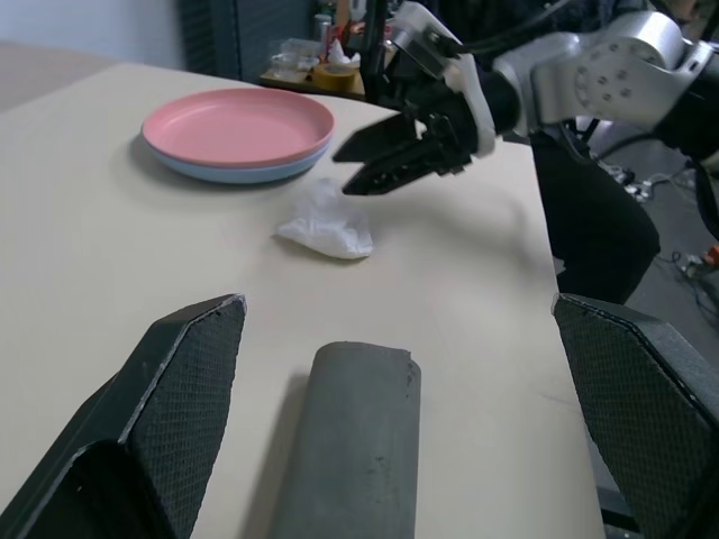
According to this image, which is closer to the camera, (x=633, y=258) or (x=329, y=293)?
(x=329, y=293)

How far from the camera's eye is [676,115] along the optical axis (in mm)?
287

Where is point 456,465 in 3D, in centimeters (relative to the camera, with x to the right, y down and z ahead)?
(5.2, 10.2, 23.0)

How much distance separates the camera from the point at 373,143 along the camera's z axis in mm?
368

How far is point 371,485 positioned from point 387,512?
0.01 metres

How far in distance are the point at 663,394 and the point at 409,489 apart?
0.15m

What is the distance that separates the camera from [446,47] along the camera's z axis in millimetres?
285

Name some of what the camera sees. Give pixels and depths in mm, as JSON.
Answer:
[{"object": "light blue plate", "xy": [224, 171], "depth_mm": 395}]

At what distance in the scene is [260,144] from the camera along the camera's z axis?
477mm

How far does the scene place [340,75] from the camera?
1107 mm

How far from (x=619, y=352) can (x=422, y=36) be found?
267mm

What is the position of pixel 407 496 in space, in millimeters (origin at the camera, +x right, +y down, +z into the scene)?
(21, 96, 187)

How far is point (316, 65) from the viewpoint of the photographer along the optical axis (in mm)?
1153

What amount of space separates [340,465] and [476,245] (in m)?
0.25

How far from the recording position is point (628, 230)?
0.81 m

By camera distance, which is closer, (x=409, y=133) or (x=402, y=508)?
(x=402, y=508)

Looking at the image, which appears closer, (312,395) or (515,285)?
(312,395)

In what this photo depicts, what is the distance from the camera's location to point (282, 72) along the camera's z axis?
116.3 cm
